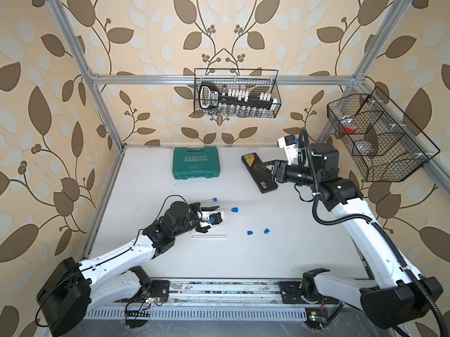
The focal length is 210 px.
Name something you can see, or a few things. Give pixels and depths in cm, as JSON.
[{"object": "green plastic tool case", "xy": [189, 162], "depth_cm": 108.9}, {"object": "black socket holder rail", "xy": [209, 97], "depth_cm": 86.3}, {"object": "aluminium frame post", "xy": [101, 98], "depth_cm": 102.0}]
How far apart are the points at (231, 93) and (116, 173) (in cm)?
73.9
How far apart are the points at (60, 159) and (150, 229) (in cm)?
47.0
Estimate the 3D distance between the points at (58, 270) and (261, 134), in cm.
107.0
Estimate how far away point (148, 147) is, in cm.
122.6
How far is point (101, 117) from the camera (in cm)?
107.8
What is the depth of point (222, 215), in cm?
64.6
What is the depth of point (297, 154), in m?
0.620
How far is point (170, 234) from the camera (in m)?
0.615
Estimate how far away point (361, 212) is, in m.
0.465
